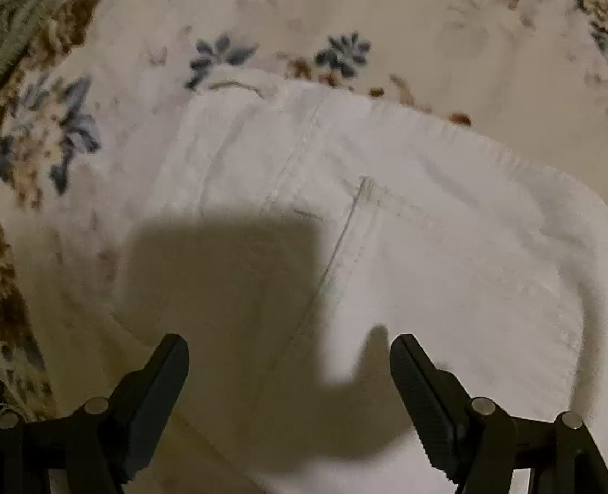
Of the floral blanket @ [394, 13] and the white pants @ [422, 232], is the latter farther from the camera? True or false?
False
Is the distance from the camera to the point at [340, 327] smaller than the distance from the camera to the point at [325, 35]? True or false?
True
Give me the range from the camera to the point at [257, 151]. Measure in mm.
The depth is 172mm.
the point at [304, 233] further than 300mm from cam
True or false?
False
quick check: the point at [372, 35] or the point at [363, 448] closer to cam?
the point at [363, 448]
